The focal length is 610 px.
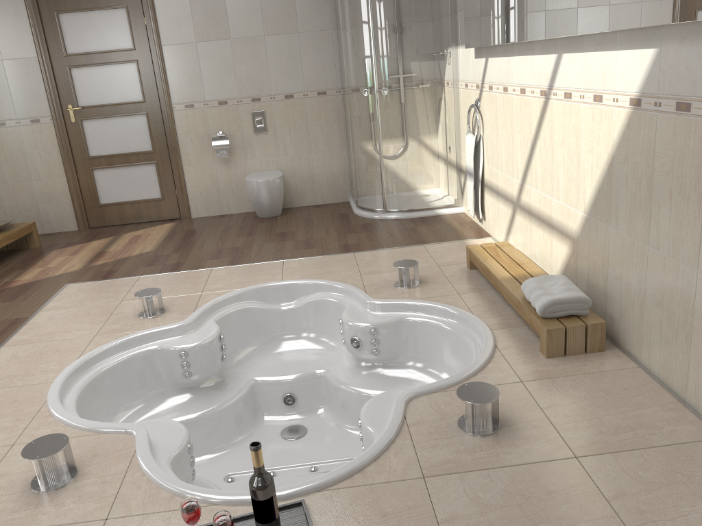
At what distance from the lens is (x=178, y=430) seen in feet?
7.93

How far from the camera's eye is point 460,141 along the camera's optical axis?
4968mm

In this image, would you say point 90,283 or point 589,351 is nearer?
point 589,351

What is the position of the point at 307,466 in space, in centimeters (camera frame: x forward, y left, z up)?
(310, 22, -104)

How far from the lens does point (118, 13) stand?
5.28 meters

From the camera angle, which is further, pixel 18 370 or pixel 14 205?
pixel 14 205

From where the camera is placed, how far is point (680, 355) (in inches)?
86.8

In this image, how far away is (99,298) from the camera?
3854 millimetres

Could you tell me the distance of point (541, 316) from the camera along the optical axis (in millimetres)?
2644

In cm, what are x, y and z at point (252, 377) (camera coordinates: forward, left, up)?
(351, 57, -66)

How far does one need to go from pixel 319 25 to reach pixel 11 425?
13.8ft

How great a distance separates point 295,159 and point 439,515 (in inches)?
174

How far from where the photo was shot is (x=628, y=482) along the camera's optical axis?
72.2 inches

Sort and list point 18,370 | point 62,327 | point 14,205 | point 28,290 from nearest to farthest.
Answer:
point 18,370
point 62,327
point 28,290
point 14,205

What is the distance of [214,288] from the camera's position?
384 centimetres

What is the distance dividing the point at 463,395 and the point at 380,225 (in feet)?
9.59

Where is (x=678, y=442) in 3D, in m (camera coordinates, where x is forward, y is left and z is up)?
(1.99, -1.07, -0.59)

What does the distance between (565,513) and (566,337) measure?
3.24 feet

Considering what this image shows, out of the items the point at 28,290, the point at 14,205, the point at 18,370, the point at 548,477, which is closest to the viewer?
the point at 548,477

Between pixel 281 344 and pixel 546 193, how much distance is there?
71.4 inches

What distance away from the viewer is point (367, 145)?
5.07m

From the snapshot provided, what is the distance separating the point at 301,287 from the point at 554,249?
1.51 metres

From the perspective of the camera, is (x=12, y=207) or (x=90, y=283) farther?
(x=12, y=207)
